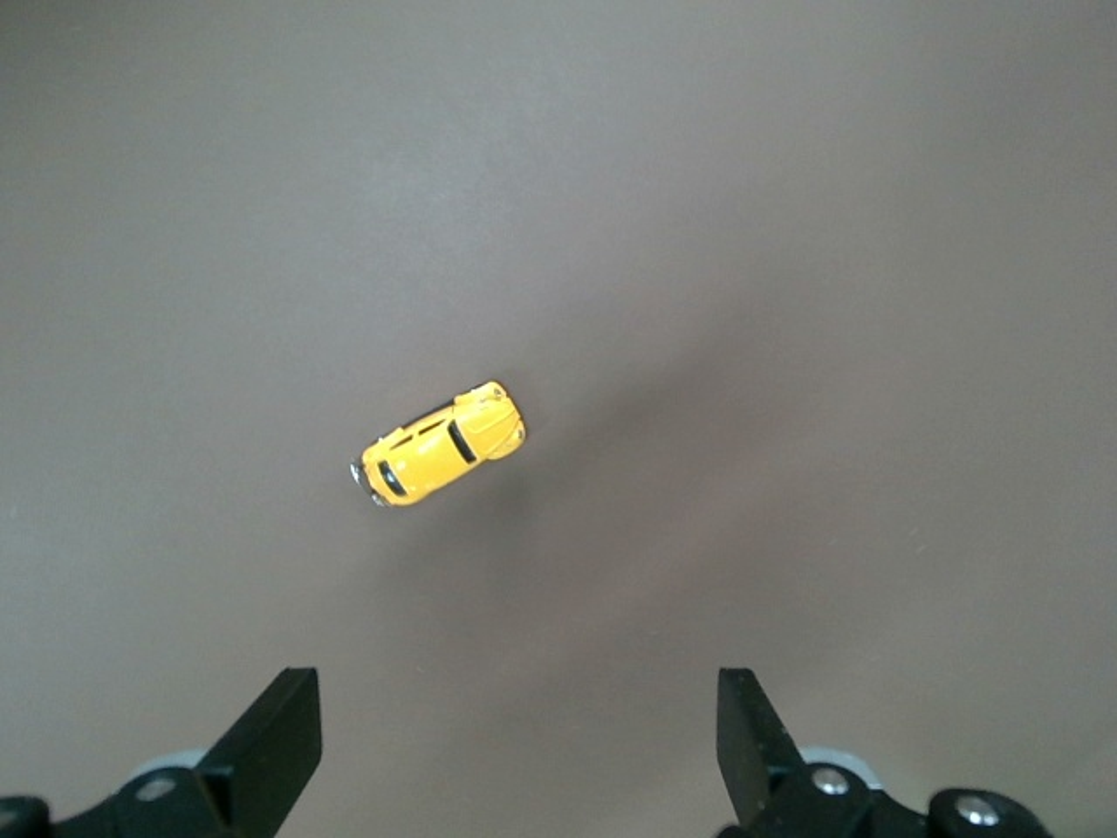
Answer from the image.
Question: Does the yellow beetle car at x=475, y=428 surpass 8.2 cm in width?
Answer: No

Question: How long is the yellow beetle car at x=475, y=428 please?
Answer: Estimated 11.8 cm.

